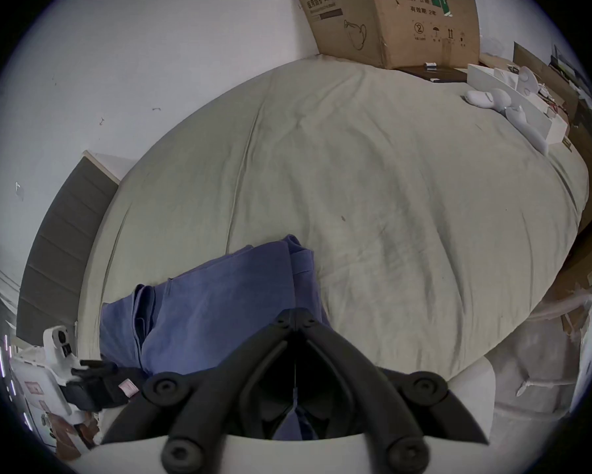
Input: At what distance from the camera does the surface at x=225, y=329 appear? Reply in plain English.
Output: From the viewpoint of this photo, the surface at x=225, y=329 is 0.148 m away.
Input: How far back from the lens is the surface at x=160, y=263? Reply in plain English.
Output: From where the picture was taken, the surface at x=160, y=263 is about 0.250 m away.
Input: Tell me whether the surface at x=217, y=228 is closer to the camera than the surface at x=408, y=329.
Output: no
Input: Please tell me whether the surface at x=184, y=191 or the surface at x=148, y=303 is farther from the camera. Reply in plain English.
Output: Of the pair the surface at x=184, y=191 and the surface at x=148, y=303, the one farther out is the surface at x=184, y=191.
